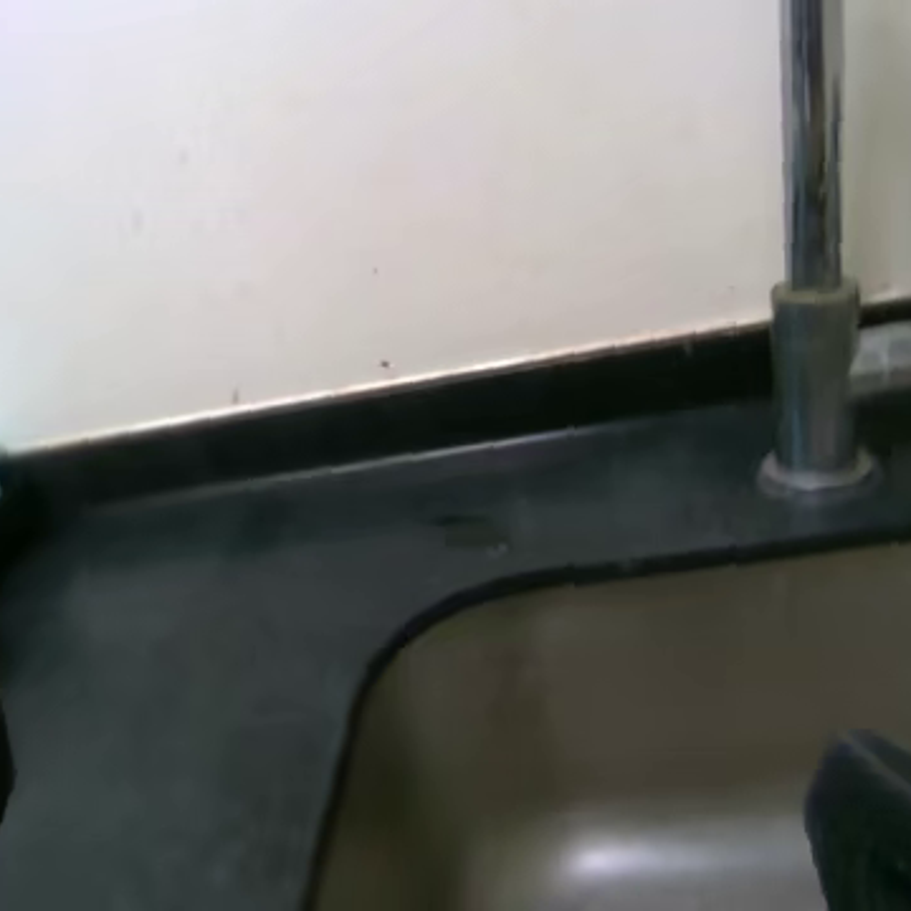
the faucet near (836, 365) offset from the gripper tips along pointing direction	29.2 cm
the faucet near (836, 365) sideways correction	right: 19.4 cm
